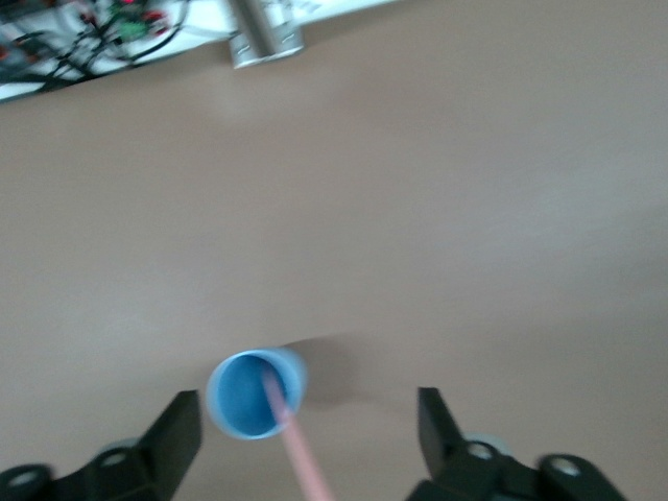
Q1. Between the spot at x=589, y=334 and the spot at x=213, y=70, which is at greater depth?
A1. the spot at x=213, y=70

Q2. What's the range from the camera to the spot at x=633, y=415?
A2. 0.411 m

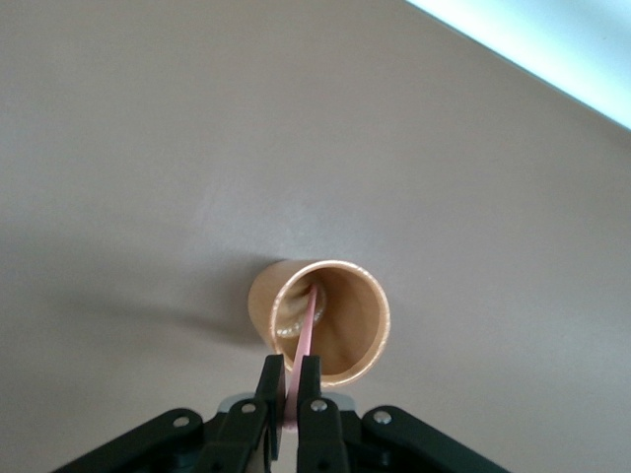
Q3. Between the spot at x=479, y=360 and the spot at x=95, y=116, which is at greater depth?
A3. the spot at x=479, y=360

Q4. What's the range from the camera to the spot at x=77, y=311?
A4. 0.301 m

